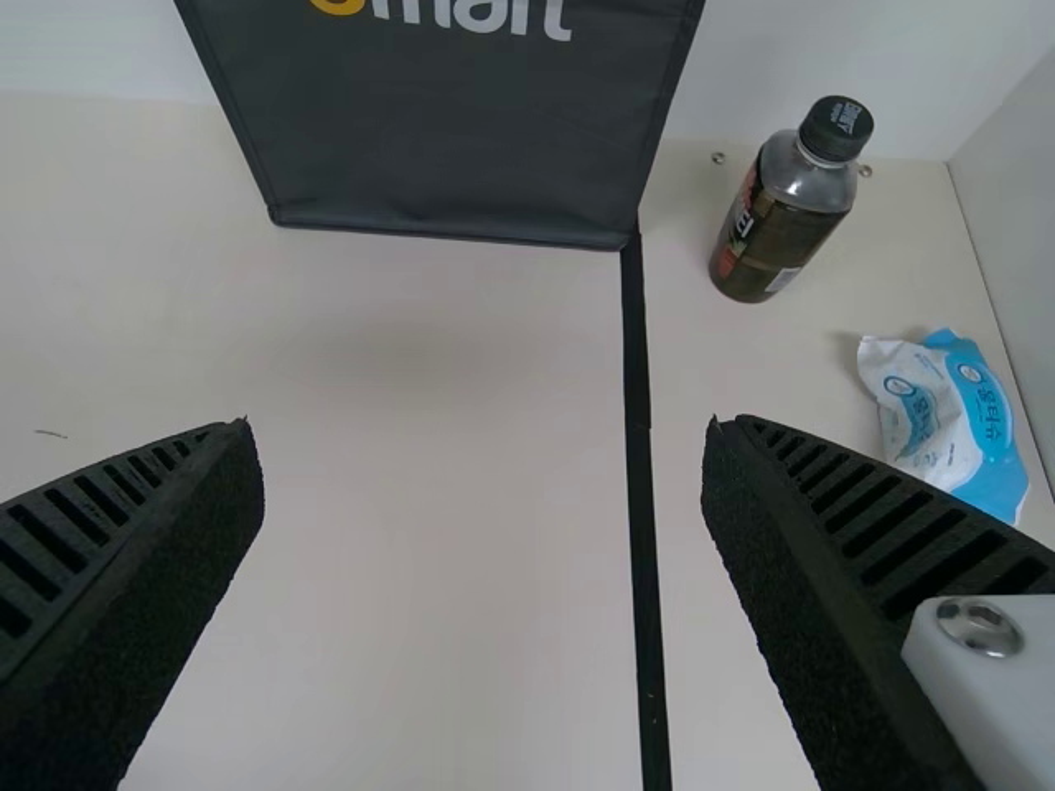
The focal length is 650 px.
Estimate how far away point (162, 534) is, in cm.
8.2
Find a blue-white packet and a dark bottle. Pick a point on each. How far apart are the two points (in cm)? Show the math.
Blue-white packet: at (948, 412), depth ≈ 42.6 cm
Dark bottle: at (783, 206), depth ≈ 42.3 cm
Offset in the image plane ≈ 17.5 cm
Depth offset = 42.6 − 42.3 = 0.3 cm
Straight-line distance = √(offset in the image plane² + depth offset²) = √(17.5² + 0.3²) = 17.5 cm
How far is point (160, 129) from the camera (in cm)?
56.0
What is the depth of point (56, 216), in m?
0.52
